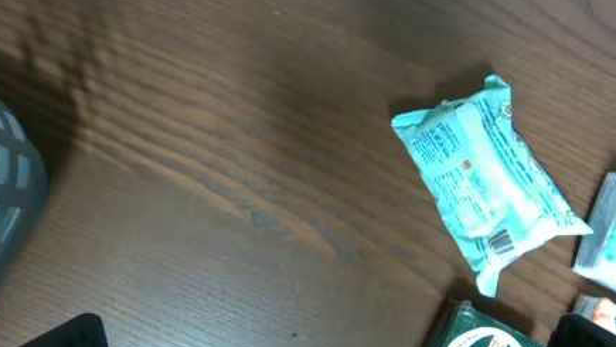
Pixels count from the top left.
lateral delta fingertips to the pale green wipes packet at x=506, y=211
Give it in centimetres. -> 10.7 centimetres to the right
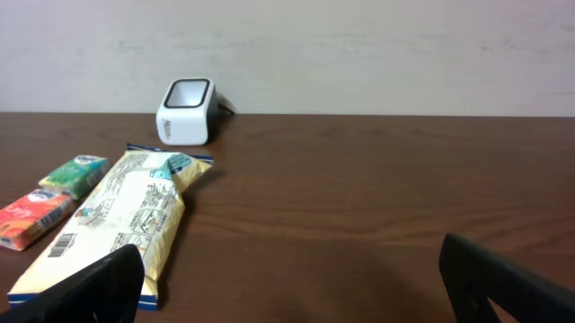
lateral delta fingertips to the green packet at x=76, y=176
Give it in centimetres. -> 28.1 centimetres to the left
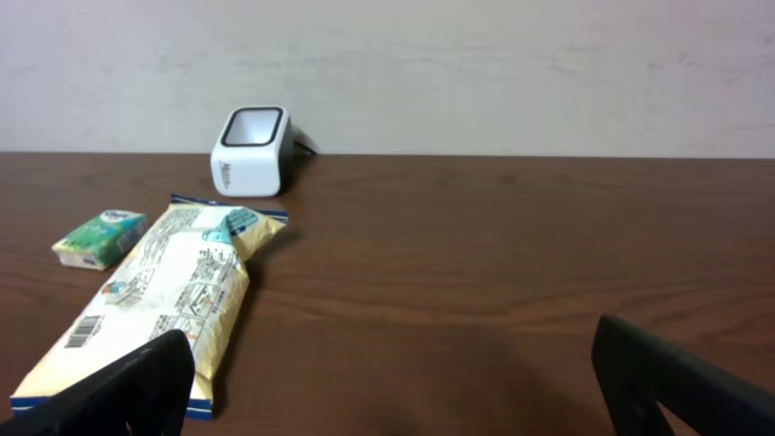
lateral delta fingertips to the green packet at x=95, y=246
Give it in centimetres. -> 28.2 centimetres to the left
